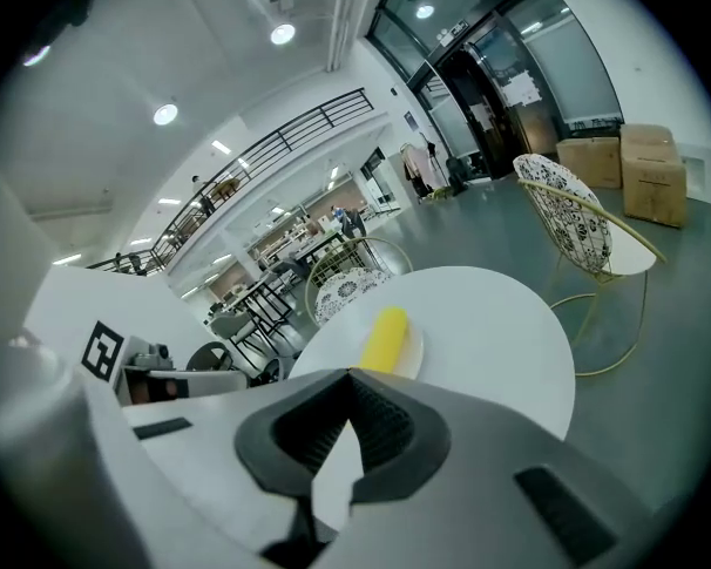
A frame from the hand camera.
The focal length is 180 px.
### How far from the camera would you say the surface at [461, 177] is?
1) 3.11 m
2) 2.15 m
1)

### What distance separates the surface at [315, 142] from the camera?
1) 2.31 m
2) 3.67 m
2)

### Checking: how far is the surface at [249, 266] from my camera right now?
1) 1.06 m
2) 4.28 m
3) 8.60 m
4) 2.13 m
2)

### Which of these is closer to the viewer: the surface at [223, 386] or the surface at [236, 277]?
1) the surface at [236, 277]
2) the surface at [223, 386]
2)

